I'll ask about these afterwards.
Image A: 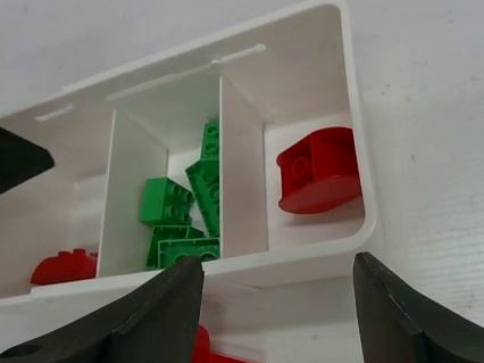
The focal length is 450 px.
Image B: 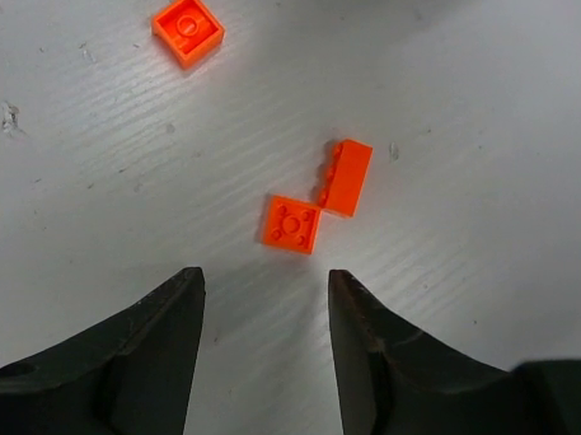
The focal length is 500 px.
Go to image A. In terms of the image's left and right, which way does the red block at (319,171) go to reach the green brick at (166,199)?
left
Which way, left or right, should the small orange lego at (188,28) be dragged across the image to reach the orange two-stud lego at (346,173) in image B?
right
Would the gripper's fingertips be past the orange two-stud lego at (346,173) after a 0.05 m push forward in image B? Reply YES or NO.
YES
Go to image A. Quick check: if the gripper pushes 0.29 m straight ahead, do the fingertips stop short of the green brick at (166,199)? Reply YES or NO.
NO
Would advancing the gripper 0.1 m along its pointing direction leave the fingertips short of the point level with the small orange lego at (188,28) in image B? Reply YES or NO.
NO
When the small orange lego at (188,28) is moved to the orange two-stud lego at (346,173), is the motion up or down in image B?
down
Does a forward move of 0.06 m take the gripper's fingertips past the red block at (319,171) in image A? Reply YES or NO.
NO
